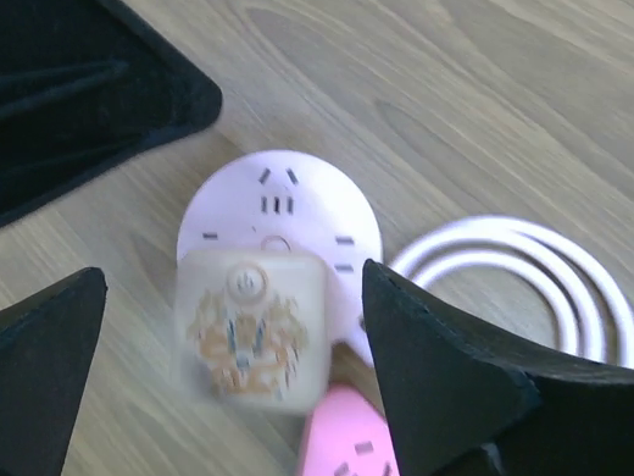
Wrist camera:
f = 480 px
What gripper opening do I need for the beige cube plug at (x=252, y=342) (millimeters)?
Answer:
54 millimeters
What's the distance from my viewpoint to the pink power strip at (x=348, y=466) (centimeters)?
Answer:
21 centimeters
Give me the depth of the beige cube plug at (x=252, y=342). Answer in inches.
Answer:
7 inches
